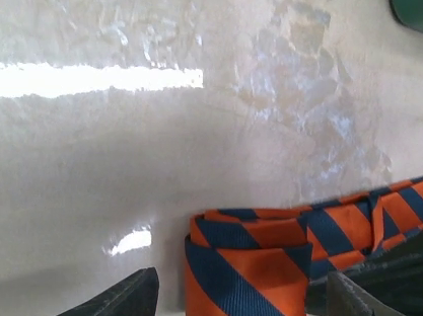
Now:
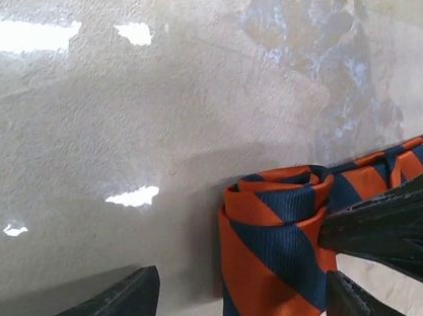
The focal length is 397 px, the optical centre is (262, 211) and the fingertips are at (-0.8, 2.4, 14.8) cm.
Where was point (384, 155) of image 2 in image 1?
[369, 195]
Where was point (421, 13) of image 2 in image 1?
[408, 75]
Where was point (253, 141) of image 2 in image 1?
[243, 180]
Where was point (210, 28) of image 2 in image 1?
[210, 96]
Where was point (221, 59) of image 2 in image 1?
[219, 118]
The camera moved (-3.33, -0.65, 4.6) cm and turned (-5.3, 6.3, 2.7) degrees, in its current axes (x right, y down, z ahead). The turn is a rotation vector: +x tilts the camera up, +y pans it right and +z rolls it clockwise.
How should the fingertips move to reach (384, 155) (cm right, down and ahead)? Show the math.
Match in image 1: (369, 195)
Lens distortion: small
Without the rotation = (369, 195) rotated by (5.3, -6.3, -2.7) degrees = (322, 155)
Shift in x = 322 − 384 = -62 px
Pixels from centre = 322 − 262 = 60 px
Depth = (focal length × move right − pixels from centre × move ahead) ÷ shift = (397 × (-3.33) − 60 × 4.6) ÷ (-62) = (-1322.01 − 276) ÷ (-62) = -1598.01 ÷ (-62) = 25.8 cm
Right of the camera = (x − centre x) × depth ÷ focal length = (384 − 262) × 25.8 ÷ 397 = 7.9 cm
Down from the camera = (y − centre y) × depth ÷ focal length = (155 − 211) × 25.8 ÷ 397 = -3.6 cm
From the fingertips = (right, down, depth) − fingertips = (7.9, -3.6, 25.8) − (-0.8, 2.4, 14.8) = (8.7, -6.0, 11.0) cm
Would closing now pinch that exact spot? no
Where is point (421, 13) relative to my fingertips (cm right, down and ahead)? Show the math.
Match in image 1: (408, 75)
Lens distortion: small
Without the rotation = (408, 75) rotated by (5.3, -6.3, -2.7) degrees = (357, 32)
Shift in x = 357 − 421 = -64 px
Pixels from centre = 357 − 262 = 95 px
Depth = (focal length × move right − pixels from centre × move ahead) ÷ shift = (397 × (-3.33) − 95 × 4.6) ÷ (-64) = (-1322.01 − 437) ÷ (-64) = -1759.01 ÷ (-64) = 27.5 cm
Right of the camera ≈ 11.2 cm
Down from the camera ≈ -13.9 cm
From the fingertips = (right, down, depth) − fingertips = (11.2, -13.9, 27.5) − (-0.8, 2.4, 14.8) = (12.0, -16.3, 12.7) cm
Would closing now pinch that exact spot? no
